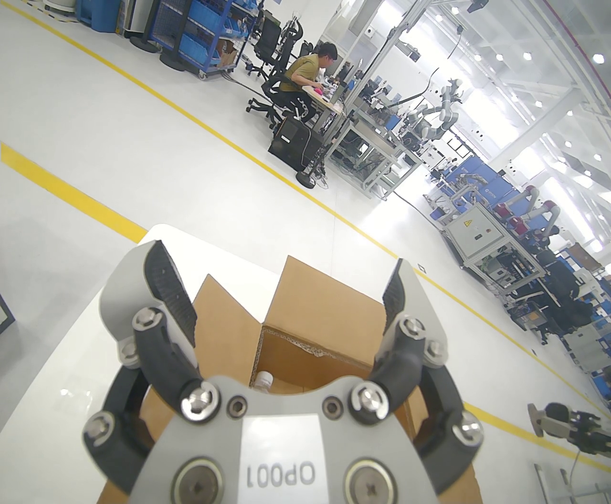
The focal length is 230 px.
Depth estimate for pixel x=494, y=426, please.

70.2 in

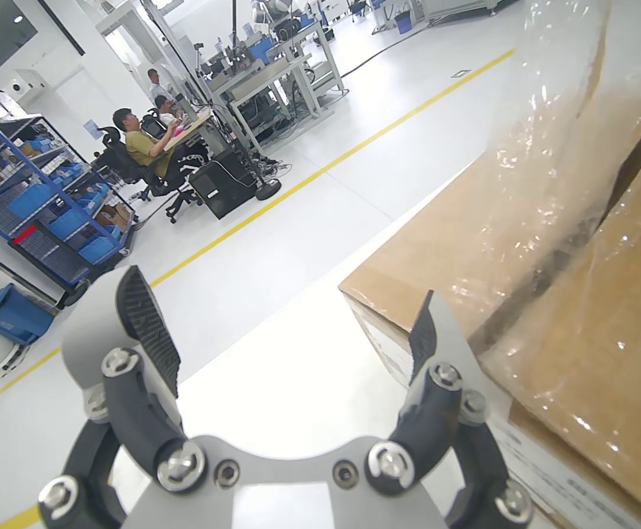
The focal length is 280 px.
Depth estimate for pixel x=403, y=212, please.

62.3 in

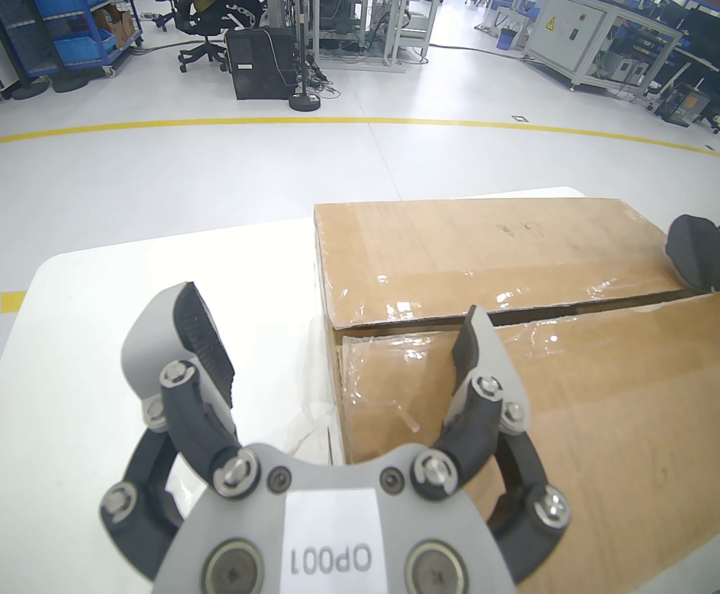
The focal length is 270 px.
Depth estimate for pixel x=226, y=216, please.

53.9 in

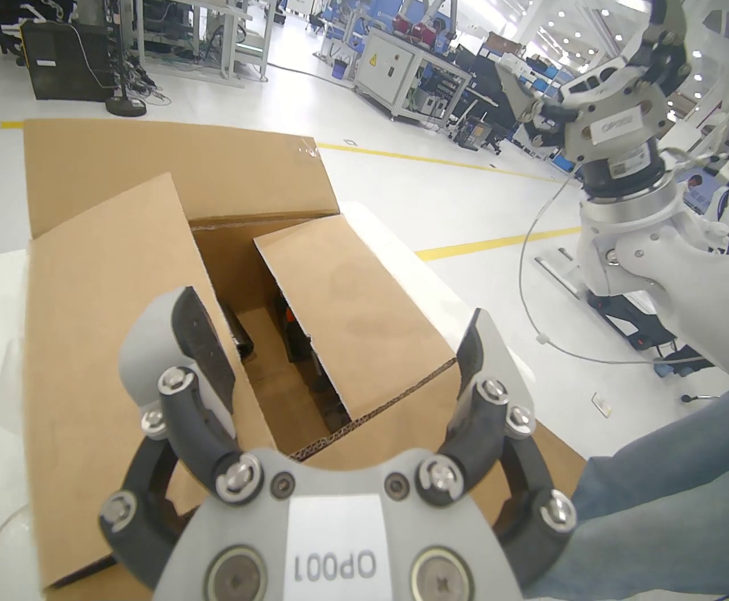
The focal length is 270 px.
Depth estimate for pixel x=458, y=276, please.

75.9 in

